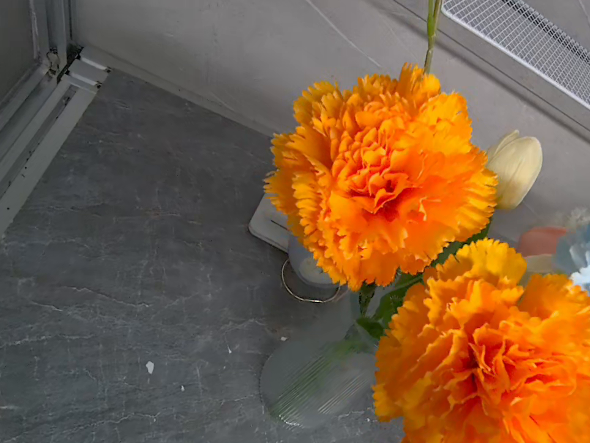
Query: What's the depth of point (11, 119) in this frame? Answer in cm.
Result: Roughly 52.9 cm from the viewpoint.
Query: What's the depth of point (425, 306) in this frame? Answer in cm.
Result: Roughly 11.6 cm from the viewpoint.
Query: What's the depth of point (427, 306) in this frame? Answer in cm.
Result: Roughly 11.6 cm from the viewpoint.
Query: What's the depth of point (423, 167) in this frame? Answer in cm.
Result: Roughly 12.9 cm from the viewpoint.
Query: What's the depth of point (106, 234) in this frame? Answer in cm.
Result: Roughly 46.3 cm from the viewpoint.
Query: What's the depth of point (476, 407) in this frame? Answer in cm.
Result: Roughly 10.3 cm from the viewpoint.
